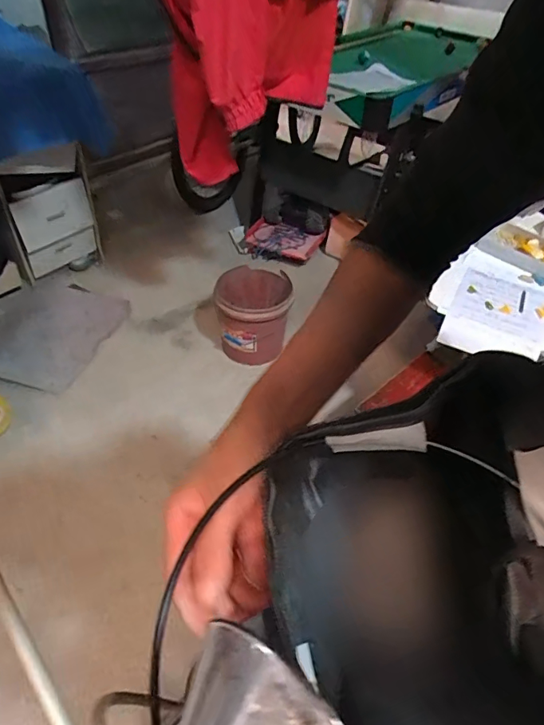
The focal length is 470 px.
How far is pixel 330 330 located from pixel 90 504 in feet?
3.665

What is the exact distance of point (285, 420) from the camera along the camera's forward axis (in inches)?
12.32

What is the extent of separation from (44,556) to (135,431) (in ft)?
1.482

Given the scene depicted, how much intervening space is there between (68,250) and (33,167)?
434 mm

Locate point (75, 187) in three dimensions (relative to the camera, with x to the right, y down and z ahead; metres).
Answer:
(-0.832, -0.741, 1.970)

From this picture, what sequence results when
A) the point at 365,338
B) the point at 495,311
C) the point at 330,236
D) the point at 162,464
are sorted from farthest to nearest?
the point at 330,236
the point at 162,464
the point at 495,311
the point at 365,338

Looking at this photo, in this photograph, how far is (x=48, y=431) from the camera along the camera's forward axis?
1.382 metres

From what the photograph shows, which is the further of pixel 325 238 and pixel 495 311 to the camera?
pixel 325 238

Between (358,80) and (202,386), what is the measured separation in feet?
3.867

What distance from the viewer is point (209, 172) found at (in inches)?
50.01

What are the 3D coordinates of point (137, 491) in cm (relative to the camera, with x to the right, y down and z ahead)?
(-37.8, 36.5, 131.0)

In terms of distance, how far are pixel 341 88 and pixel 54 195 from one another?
46.07 inches

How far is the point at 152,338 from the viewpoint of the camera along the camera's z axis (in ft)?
5.703

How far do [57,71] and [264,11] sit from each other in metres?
1.531

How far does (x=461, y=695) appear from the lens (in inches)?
10.97

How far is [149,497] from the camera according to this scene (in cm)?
130.5

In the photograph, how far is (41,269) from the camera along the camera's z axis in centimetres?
197.8

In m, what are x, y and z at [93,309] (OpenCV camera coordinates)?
(-0.727, -0.216, 1.898)

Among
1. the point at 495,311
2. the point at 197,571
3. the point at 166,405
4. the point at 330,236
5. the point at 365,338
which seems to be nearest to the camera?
the point at 197,571

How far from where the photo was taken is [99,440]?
55.41 inches

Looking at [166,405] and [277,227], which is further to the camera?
[277,227]

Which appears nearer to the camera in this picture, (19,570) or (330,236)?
(19,570)

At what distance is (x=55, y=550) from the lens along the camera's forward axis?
111.5 cm
